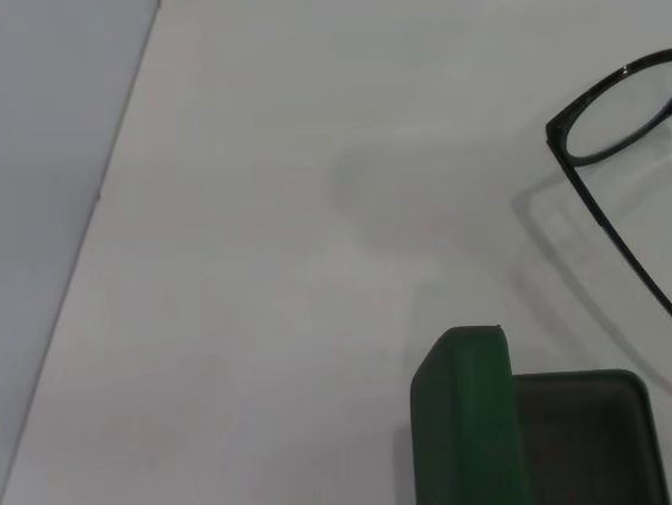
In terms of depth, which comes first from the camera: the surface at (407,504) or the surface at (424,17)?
I'd say the surface at (407,504).
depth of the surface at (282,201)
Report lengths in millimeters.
The camera is 364 millimetres from the surface at (282,201).
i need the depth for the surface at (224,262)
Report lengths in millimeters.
360 millimetres, roughly.
